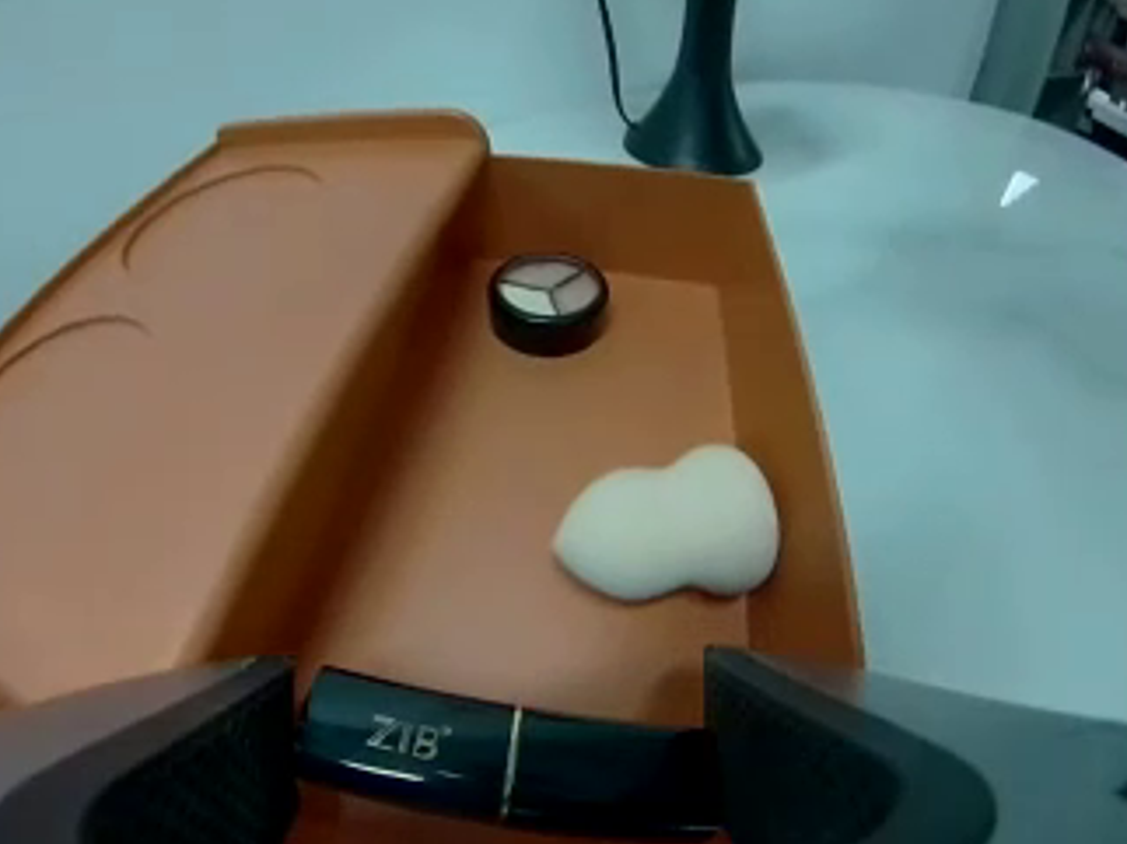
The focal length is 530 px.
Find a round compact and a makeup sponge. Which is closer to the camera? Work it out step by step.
Round compact: at (551, 299), depth ≈ 21.0 cm
Makeup sponge: at (698, 523), depth ≈ 13.6 cm
Compare the depths: 13.6 < 21.0
Answer: makeup sponge
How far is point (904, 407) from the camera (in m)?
0.19
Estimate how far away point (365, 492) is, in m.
0.17
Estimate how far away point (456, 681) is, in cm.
13.4
